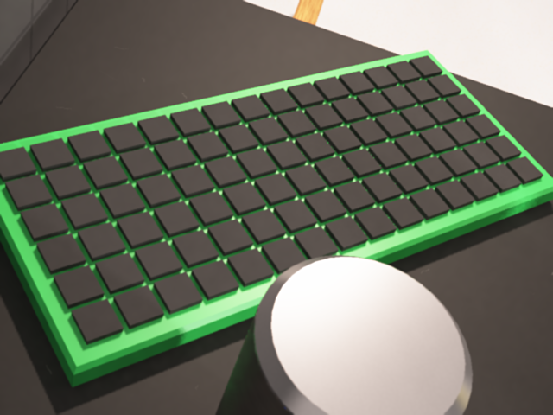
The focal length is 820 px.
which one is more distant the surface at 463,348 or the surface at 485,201 the surface at 485,201
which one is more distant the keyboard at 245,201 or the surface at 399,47 the surface at 399,47
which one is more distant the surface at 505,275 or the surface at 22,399 the surface at 505,275
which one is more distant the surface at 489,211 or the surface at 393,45 the surface at 393,45
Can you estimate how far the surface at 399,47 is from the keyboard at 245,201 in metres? 1.487 meters
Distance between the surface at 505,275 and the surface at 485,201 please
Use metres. 0.043 meters
